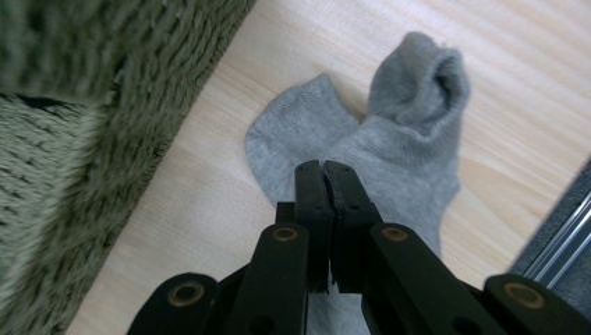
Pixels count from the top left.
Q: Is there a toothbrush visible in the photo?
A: No, there is not.
Q: Estimate the distance that separates the spot at pixel 200,140 and the spot at pixel 294,110. (in m) Digits only.
A: 0.054
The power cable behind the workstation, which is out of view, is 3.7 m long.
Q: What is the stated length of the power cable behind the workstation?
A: 3.7 m
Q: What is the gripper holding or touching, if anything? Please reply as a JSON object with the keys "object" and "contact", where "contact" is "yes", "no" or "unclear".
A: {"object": "grey sock", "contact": "unclear"}
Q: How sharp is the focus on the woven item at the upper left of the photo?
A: Slightly soft and blurred
Q: Roughly how far is the spot at pixel 464,212 from the grey socks located at 404,131 in the actual scene in m? Digits only.
A: 0.070
